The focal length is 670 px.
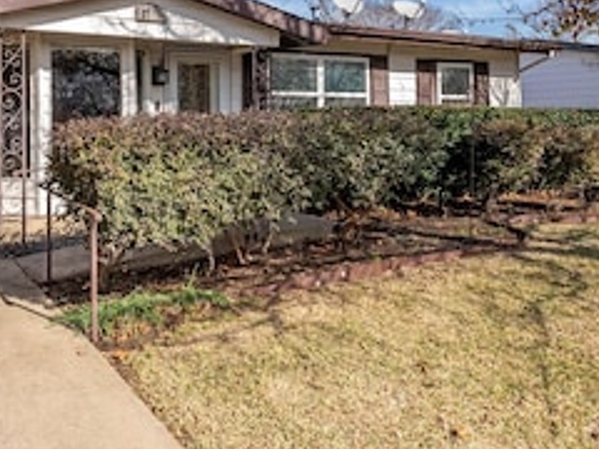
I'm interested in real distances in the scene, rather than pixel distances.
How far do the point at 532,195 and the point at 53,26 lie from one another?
7.51 m

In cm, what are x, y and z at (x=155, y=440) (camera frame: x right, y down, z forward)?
(-71, 100, 333)

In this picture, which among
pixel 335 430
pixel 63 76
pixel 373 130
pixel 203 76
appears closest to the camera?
pixel 335 430

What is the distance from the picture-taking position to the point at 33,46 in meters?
7.88

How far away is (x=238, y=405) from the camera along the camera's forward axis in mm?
3686

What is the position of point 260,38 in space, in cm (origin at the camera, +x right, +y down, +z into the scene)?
(-56, -261, 903)

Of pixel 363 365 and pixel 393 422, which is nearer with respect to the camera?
pixel 393 422

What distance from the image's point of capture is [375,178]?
675cm

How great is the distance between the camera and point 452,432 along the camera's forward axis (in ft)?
11.6

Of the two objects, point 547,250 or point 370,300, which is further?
point 547,250

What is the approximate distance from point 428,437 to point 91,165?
2.83 m

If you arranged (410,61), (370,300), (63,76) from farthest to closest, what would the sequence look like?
(410,61)
(63,76)
(370,300)

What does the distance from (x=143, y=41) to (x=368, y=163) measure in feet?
12.3

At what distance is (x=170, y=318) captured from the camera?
15.9 feet

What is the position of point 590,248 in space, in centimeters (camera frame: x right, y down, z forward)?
(288, 16, 745)

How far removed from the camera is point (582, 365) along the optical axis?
4446 millimetres

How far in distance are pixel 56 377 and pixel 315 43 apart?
22.6ft

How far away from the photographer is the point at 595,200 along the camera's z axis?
10.7 metres

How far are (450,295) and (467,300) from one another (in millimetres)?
155

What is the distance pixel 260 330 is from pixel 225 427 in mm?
1341

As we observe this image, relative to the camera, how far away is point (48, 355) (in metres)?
4.21

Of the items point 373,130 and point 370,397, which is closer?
point 370,397

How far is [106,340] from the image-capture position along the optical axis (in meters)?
4.44
